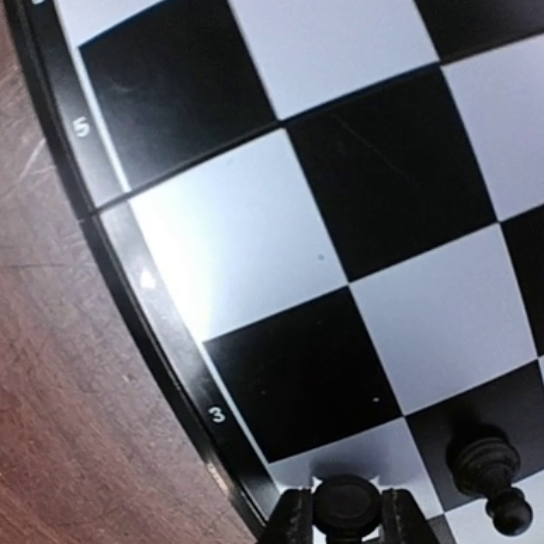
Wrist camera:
**How far is the fingertip position from the board near x=416, y=193 in centimetres?**
~6.8 cm

**How far off is the black chessman near x=346, y=498 from the fingertips in each gripper direction in centimetres?**
0.0 cm left; 0.5 cm up; 0.1 cm forward

